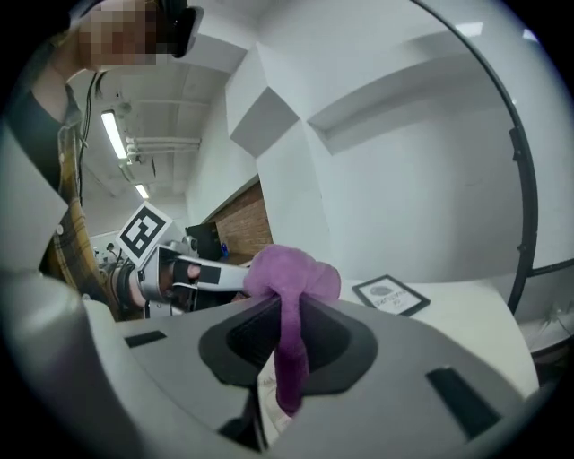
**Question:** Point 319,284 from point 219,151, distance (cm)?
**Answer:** 182.1

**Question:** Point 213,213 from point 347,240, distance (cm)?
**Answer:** 215.9

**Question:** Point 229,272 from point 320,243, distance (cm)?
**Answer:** 49.4

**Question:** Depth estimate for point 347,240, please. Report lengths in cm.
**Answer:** 68.8

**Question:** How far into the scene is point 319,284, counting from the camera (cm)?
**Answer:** 10.9

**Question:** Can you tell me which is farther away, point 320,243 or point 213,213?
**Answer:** point 213,213

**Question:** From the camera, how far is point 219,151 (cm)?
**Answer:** 140.0

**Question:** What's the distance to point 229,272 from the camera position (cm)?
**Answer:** 13.9

